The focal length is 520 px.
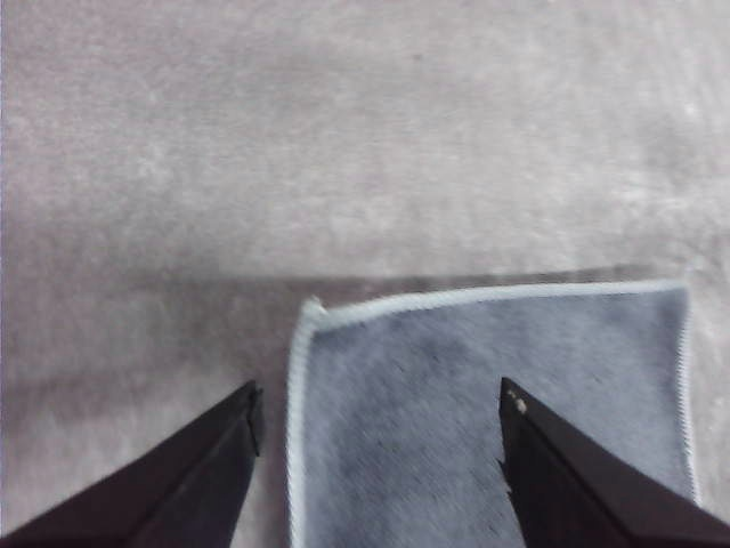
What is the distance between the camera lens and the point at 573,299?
0.270 meters

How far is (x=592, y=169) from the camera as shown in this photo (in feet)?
0.995

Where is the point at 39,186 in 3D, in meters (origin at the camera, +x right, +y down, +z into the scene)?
(-0.094, -0.024, 0.144)

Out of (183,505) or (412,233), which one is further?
(412,233)

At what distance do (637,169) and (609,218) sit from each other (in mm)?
54

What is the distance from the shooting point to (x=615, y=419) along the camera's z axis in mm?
270

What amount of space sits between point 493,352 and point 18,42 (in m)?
0.202

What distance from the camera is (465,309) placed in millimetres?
226

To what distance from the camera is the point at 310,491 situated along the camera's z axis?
171mm

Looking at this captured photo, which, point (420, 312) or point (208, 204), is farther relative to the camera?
point (420, 312)

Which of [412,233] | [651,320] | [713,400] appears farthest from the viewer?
[713,400]

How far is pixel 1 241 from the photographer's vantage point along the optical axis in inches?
5.38

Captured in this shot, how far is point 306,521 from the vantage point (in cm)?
16.8

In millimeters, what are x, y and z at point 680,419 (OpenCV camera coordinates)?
(176, 86, 305)

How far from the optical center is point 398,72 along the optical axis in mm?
230

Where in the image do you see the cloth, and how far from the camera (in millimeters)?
[479,412], 218 millimeters

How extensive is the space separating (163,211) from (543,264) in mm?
181

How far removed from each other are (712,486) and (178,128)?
348 millimetres
